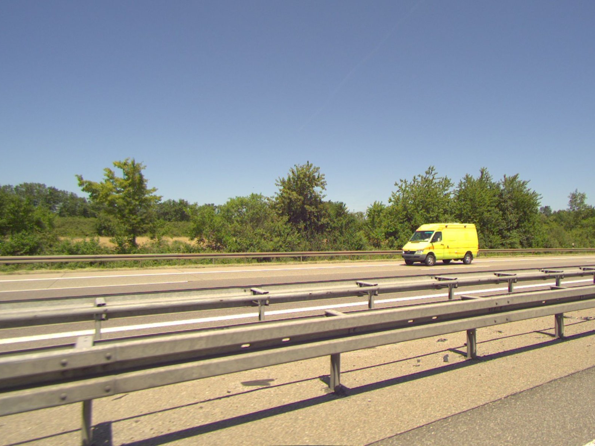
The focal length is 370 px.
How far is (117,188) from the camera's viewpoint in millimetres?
24080

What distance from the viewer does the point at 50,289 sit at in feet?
35.7

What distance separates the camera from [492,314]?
13.0ft

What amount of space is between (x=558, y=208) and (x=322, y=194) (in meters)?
43.7

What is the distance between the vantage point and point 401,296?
8996mm

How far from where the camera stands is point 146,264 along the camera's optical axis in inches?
865

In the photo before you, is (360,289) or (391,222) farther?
(391,222)

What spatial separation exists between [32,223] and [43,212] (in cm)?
213

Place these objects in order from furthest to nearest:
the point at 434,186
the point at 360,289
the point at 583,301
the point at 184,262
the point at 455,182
the point at 455,182
the point at 434,186
the point at 184,262
the point at 360,289
the point at 583,301

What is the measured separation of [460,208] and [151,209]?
30604 millimetres

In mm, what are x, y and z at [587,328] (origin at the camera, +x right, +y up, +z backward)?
(4615, -1612, -5617)

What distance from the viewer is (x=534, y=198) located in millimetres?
41133

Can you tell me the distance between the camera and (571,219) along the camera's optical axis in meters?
52.6

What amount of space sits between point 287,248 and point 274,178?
656 centimetres

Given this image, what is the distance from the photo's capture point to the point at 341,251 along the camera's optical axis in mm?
26193

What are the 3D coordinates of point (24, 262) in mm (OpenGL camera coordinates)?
(-6614, -933, -9196)

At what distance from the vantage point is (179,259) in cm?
2298

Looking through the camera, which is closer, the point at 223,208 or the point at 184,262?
the point at 184,262

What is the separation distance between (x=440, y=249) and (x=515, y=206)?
85.8 ft

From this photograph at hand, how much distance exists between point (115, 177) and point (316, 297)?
2040 centimetres

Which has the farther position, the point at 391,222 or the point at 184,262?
the point at 391,222

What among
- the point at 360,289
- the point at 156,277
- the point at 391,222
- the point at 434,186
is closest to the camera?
the point at 360,289

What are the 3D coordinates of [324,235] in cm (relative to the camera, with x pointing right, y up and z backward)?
(221, -95, -2941)
